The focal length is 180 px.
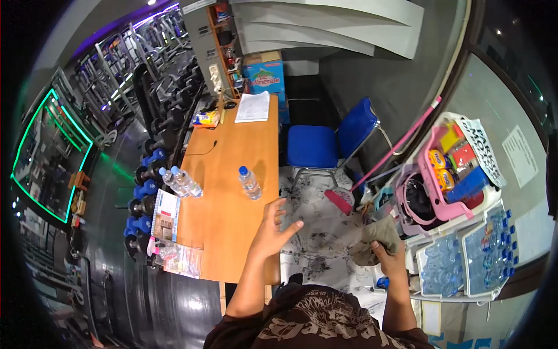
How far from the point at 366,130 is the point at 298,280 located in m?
1.286

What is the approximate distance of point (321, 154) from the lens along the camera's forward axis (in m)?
1.357

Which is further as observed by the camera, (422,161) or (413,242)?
(413,242)

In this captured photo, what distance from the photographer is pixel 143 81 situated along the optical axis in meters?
1.210

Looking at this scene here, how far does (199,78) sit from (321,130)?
1.330 meters

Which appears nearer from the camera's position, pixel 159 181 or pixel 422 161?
pixel 422 161

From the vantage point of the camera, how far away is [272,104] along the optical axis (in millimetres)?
1220

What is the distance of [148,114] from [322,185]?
195.7 cm

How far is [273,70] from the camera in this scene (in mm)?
1499

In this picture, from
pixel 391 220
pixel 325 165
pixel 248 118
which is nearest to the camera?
pixel 391 220

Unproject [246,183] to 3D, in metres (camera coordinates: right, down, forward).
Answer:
(-0.165, 0.030, 0.710)

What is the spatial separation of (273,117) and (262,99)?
0.802 feet

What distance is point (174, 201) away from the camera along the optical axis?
0.815 m

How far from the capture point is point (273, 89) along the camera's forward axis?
66.74 inches

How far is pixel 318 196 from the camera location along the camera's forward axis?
1.697 meters

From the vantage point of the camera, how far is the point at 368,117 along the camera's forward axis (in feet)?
3.534

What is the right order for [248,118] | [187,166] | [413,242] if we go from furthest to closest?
1. [248,118]
2. [187,166]
3. [413,242]

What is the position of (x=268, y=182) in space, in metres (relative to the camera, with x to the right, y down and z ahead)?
(-0.094, 0.030, 0.897)

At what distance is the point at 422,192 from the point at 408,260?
1.371 ft

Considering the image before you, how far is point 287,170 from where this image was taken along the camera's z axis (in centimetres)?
211.5

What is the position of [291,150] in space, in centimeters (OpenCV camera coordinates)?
(3.8, -20.5, 142.4)

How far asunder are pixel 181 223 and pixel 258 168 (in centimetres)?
52.3
